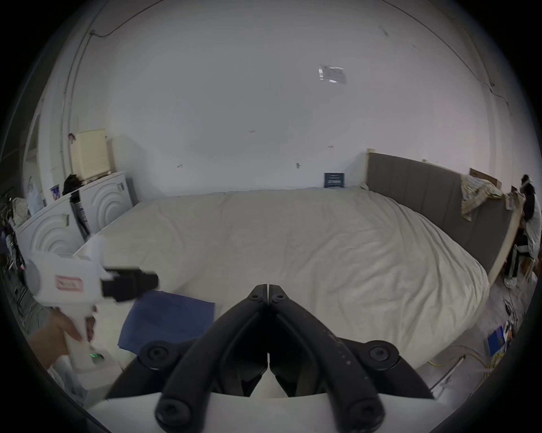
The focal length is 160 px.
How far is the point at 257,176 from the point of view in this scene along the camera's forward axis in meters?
1.223

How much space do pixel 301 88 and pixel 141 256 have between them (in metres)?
1.420

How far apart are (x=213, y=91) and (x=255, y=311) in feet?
4.572

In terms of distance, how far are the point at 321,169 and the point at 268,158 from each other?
0.436m

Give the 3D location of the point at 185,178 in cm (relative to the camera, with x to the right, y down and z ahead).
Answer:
(-73.0, -33.0, 121.3)

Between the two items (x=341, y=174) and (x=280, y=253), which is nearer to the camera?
(x=280, y=253)

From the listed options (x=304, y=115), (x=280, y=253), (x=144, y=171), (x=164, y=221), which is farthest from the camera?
(x=144, y=171)

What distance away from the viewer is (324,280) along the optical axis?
1.283ft

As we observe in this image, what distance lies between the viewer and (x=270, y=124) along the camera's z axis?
106.3 centimetres

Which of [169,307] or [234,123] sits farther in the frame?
[234,123]

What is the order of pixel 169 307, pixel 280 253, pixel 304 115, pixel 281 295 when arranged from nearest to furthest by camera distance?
pixel 281 295 → pixel 169 307 → pixel 280 253 → pixel 304 115

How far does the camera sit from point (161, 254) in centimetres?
49.5

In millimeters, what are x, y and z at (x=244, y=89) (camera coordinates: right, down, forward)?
(-203, -955, 936)

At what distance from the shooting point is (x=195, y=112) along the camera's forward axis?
989mm

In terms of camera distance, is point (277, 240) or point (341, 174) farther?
point (341, 174)

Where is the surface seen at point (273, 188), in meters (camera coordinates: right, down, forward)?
(0.022, -0.232, 1.266)

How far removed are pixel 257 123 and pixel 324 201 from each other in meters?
0.746

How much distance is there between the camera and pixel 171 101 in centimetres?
92.5

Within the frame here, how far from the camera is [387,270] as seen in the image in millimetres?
376

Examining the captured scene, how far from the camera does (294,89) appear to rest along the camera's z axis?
94.2 cm

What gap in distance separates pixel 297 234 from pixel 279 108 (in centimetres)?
96.1

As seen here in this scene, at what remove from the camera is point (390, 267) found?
384 mm

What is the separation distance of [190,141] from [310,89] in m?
1.013
